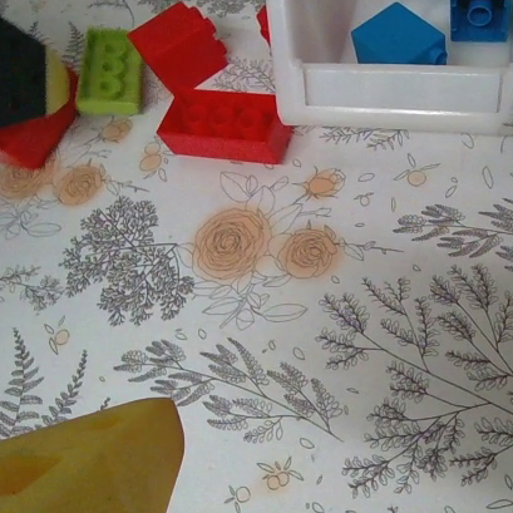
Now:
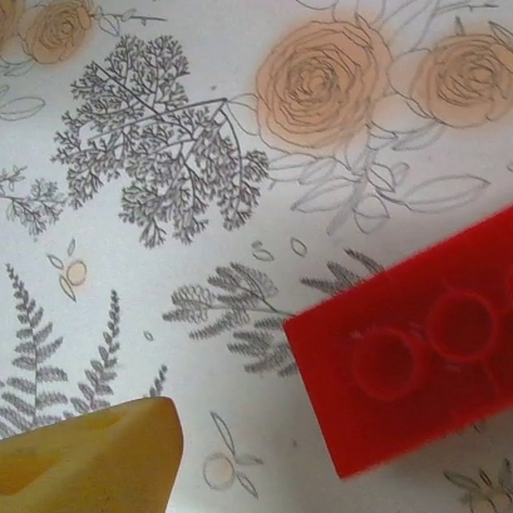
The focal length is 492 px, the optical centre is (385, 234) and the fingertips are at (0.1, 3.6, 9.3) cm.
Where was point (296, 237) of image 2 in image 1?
[202, 328]
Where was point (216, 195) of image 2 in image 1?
[160, 299]
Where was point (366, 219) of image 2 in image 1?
[242, 322]
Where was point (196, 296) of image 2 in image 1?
[136, 357]
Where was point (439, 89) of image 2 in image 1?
[292, 256]
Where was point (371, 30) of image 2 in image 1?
[264, 218]
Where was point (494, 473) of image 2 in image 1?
[282, 463]
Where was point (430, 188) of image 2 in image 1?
[278, 309]
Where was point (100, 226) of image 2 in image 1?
[83, 309]
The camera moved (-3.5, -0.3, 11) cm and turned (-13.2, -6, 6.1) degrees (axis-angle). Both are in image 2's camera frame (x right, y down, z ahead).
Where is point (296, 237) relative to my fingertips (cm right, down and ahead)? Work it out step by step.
Match in image 1: (202, 328)
Lens distortion: small, but the parallax is too slight for a reliable depth
Estimated depth: about 12.7 cm
Right of the camera = (x - centre x) * depth / focal length = (296 - 385) * 12.7 / 492 = -2.3 cm
Down from the camera = (y - centre y) * depth / focal length = (237 - 234) * 12.7 / 492 = 0.1 cm
From the fingertips = (right, down, depth) - fingertips = (-2.3, 0.1, 12.7) - (0.1, 3.6, 9.3) = (-2.4, -3.5, 3.4) cm
Would the fingertips close on that exact spot? no
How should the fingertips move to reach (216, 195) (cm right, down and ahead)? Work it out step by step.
Match in image 1: (160, 299)
Lens distortion: small, but the parallax is too slight for a reliable depth
Estimated depth: about 13.7 cm
Right of the camera = (x - centre x) * depth / focal length = (216 - 385) * 13.7 / 492 = -4.7 cm
Down from the camera = (y - centre y) * depth / focal length = (195 - 234) * 13.7 / 492 = -1.1 cm
From the fingertips = (right, down, depth) - fingertips = (-4.7, -1.1, 13.7) - (0.1, 3.6, 9.3) = (-4.8, -4.7, 4.4) cm
Would the fingertips close on that exact spot? no
